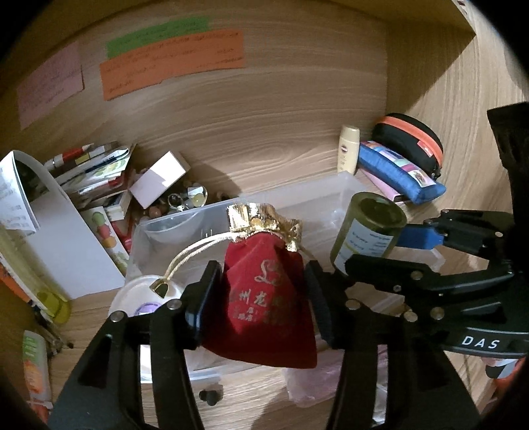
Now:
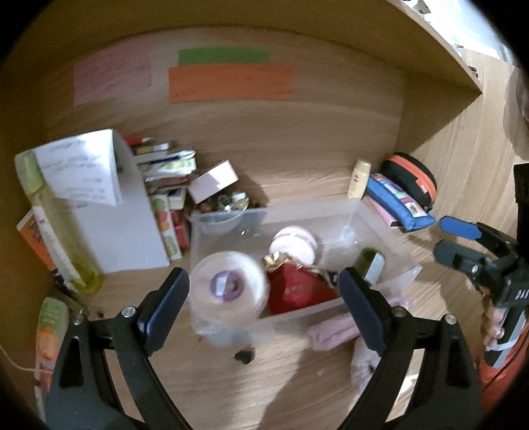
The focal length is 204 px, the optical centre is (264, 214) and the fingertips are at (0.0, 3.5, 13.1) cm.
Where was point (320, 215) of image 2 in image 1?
[298, 200]
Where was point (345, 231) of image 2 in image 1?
[336, 216]
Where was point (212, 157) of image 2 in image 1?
[162, 151]
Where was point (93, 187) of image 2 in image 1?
[19, 215]
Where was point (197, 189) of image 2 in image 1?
[142, 191]
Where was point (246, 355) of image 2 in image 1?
[211, 394]
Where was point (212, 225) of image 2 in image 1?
[164, 232]
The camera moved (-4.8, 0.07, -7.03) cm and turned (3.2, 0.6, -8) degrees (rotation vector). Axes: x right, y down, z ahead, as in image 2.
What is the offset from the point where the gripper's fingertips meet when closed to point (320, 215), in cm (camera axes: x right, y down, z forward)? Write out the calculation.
In image 1: (298, 200)
Lens distortion: too large to triangulate
Estimated depth ≈ 31.0 cm
Right of the camera ≈ 8.7 cm
Down from the camera ≈ 0.2 cm
From the fingertips = (right, down, depth) - fingertips = (8.7, 0.2, 31.0) - (0.0, 3.5, 13.1) = (8.7, -3.3, 17.9) cm
Between the fingers? no
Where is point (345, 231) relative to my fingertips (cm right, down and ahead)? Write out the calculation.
In image 1: (336, 216)
Lens distortion: too large to triangulate
Estimated depth ≈ 33.8 cm
Right of the camera ≈ 14.2 cm
Down from the camera ≈ 2.9 cm
From the fingertips = (right, down, depth) - fingertips = (14.2, 2.9, 33.8) - (0.0, 3.5, 13.1) = (14.2, -0.6, 20.7) cm
Between the fingers? no
